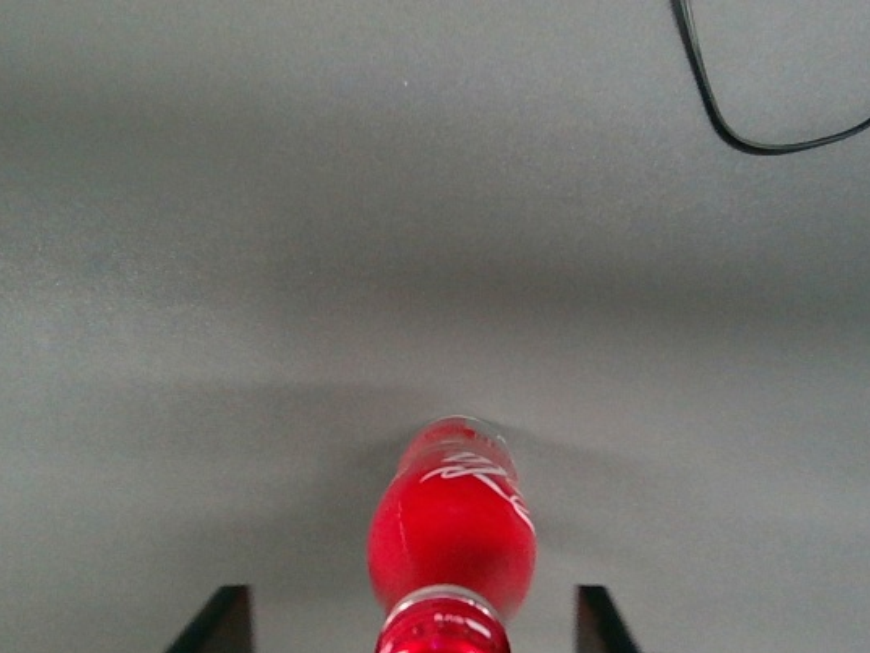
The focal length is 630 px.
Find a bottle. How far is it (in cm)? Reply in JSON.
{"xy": [454, 530], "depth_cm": 16.1}
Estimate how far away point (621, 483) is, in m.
0.286
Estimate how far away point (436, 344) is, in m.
0.281
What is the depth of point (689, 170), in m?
0.269
